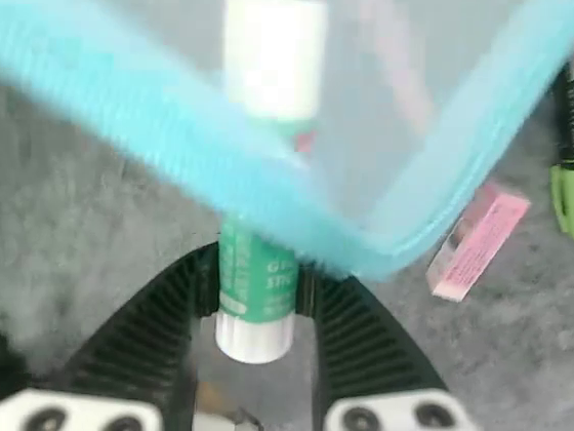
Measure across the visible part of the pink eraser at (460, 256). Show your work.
Actual size ≈ 6.3 cm
Edge pixels: (433, 295), (510, 189)
Size in pixels = √((510 − 433)² + (295 − 189)²) = 131 px
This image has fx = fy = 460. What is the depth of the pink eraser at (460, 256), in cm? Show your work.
Distance from the camera = focal length × actual size ÷ size in pixels = 460 × 6.3 ÷ 131 = 22.1 cm
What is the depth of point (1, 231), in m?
0.230
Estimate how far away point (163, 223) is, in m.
0.225
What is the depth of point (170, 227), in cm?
22.6
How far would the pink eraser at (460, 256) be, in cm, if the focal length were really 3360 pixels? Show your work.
Distance from the camera = focal length × actual size ÷ size in pixels = 3360 × 6.3 ÷ 131 = 161.6 cm
